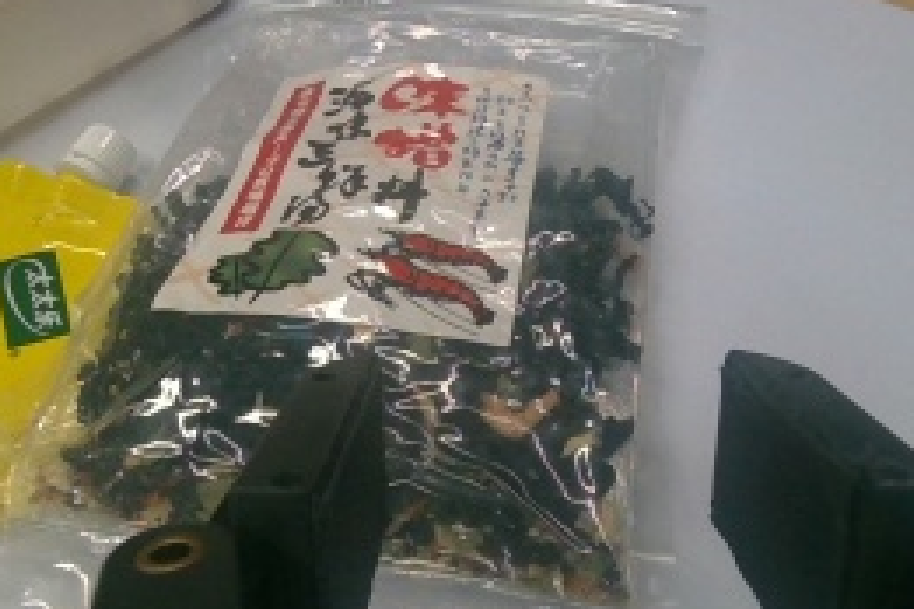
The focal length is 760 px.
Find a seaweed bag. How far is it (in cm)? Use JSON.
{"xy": [400, 211], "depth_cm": 22.6}
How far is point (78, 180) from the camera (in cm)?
26.9
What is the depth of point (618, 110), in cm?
25.9
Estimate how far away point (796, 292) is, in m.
0.230
